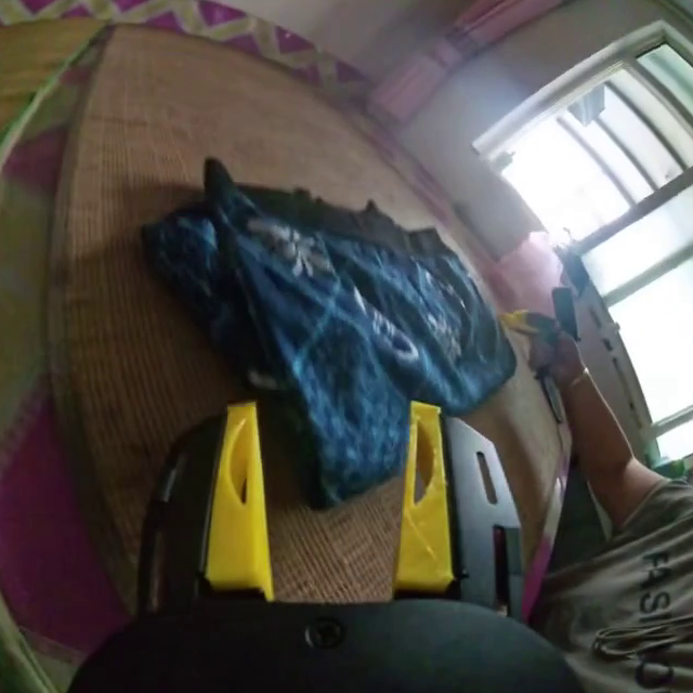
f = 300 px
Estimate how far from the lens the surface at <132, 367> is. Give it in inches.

3.6in

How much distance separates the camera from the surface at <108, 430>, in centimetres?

7.5cm

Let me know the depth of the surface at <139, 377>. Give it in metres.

0.092m

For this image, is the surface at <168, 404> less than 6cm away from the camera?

no

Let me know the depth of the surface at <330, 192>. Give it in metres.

0.294m

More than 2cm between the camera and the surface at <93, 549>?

yes

